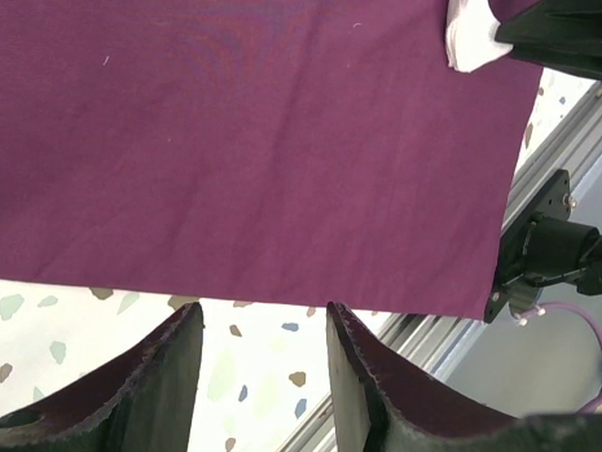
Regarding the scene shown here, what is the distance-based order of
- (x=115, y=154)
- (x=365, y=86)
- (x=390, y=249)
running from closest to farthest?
(x=115, y=154)
(x=365, y=86)
(x=390, y=249)

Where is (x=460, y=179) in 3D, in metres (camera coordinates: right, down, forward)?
(0.137, -0.040, 0.438)

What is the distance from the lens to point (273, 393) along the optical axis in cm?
34.2

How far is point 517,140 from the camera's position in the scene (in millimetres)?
493

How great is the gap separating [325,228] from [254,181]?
70mm

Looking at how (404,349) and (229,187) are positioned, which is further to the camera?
(404,349)

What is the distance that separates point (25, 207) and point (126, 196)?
44mm

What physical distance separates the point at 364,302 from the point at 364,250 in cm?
4.2

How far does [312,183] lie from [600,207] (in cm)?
55.1

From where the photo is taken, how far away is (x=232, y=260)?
289mm

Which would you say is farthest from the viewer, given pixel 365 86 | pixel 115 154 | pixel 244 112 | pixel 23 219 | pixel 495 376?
pixel 495 376

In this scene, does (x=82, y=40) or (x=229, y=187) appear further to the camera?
(x=229, y=187)

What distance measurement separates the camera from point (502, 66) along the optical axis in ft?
1.458

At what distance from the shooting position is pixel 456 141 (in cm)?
42.1

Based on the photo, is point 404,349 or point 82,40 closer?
point 82,40

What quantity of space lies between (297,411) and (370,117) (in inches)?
8.40

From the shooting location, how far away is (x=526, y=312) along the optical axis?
57.6 centimetres

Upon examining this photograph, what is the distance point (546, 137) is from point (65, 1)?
0.500 m

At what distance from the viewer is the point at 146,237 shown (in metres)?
0.249

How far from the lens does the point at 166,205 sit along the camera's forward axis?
0.252 m

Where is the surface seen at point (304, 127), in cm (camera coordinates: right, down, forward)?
(0.2, -5.9, 30.4)

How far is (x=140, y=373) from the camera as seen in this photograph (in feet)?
0.297

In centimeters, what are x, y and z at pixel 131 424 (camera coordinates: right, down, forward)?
(-2.5, 2.9, 7.4)
